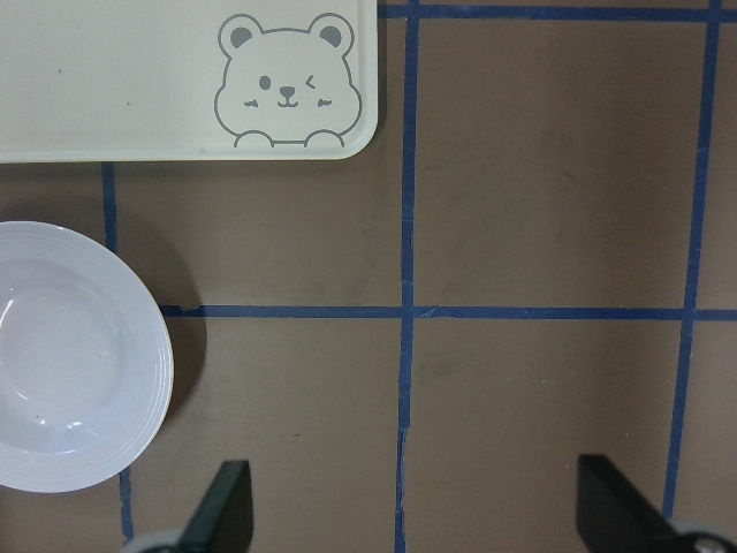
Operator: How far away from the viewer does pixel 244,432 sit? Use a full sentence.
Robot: The distance between the lens and pixel 244,432 is 46cm.
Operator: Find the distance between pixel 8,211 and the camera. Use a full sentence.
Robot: Relative to the camera, pixel 8,211 sits at a depth of 44cm.
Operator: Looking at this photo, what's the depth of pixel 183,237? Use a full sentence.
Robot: Relative to the camera, pixel 183,237 sits at a depth of 44cm.
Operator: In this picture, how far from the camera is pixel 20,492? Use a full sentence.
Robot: From where the picture was taken, pixel 20,492 is about 48cm away.
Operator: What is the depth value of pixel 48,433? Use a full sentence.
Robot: The distance from the camera to pixel 48,433 is 45cm.
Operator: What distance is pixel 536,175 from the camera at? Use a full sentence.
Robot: The camera sees pixel 536,175 at a depth of 43cm.
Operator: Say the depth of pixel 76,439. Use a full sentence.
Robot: From the lens, pixel 76,439 is about 45cm away.
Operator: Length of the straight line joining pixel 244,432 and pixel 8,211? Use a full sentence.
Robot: The direct distance between pixel 244,432 and pixel 8,211 works out to 27cm.
